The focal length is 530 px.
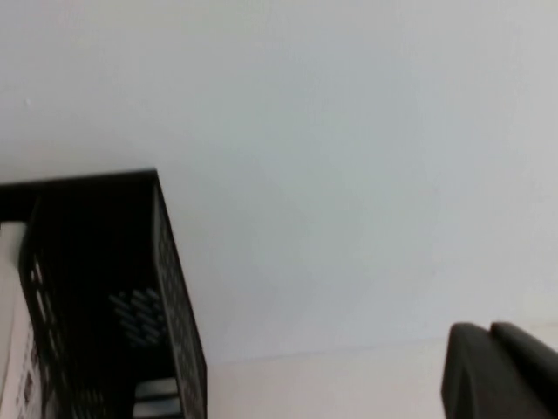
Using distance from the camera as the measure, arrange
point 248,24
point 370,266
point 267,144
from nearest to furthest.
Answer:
point 248,24, point 267,144, point 370,266

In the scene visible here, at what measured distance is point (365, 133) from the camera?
387mm

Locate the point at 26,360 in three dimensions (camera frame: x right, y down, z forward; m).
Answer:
(-0.151, 0.084, 0.322)

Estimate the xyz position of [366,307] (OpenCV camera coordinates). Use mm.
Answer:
(91, 88, 539)

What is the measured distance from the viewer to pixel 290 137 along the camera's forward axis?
38.0 centimetres

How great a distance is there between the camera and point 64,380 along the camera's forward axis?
1.222 feet

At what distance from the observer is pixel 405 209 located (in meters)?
0.445

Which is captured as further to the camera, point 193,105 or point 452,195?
point 452,195

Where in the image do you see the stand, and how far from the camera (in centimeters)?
[105,289], 46.2 centimeters

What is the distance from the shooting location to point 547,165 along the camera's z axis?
1.406 ft

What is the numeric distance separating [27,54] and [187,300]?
0.239 m

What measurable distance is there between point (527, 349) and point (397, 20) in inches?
11.01

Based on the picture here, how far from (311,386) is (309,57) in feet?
1.173

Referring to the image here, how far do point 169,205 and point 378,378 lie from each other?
30.6 cm

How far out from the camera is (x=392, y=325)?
0.568m

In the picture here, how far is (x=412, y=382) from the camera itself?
56.0cm

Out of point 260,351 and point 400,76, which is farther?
point 260,351

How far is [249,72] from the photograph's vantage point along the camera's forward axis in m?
0.344
